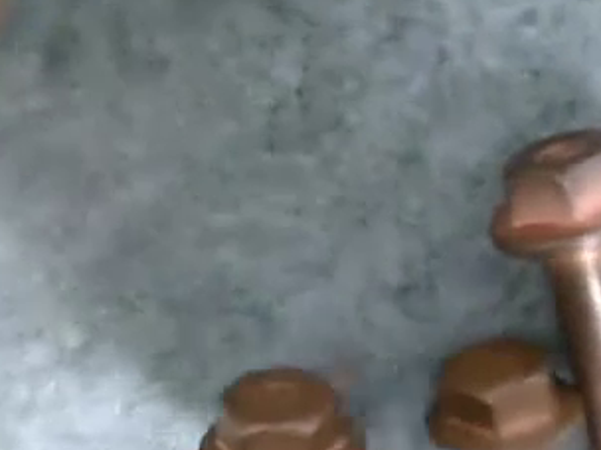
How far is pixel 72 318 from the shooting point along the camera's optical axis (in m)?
0.126

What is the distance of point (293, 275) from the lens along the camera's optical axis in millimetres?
122

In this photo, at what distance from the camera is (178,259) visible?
0.403 ft

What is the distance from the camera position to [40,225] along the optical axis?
0.404ft

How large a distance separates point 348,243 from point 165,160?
27 mm

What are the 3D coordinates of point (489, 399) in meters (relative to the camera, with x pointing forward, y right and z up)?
(0.108, 0.023, -0.022)

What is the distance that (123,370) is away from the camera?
0.128 meters

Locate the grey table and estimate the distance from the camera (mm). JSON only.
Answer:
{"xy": [354, 66], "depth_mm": 115}

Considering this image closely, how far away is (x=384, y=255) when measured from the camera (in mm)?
120

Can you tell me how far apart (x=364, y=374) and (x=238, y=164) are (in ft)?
0.112

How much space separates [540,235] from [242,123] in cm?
4.1

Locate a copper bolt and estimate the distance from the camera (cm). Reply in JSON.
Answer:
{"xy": [277, 435], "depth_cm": 10.3}

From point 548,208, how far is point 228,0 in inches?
1.83

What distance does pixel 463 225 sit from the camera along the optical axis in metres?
0.119

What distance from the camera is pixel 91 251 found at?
0.405 feet

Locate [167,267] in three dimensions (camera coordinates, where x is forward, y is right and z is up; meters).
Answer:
(0.123, -0.018, -0.006)
